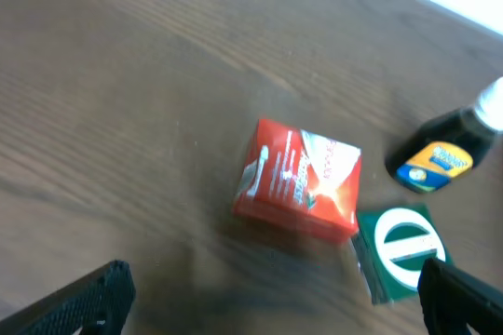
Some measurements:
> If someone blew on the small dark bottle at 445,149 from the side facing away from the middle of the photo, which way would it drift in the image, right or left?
left
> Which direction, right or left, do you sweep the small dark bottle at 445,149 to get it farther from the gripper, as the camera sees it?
right
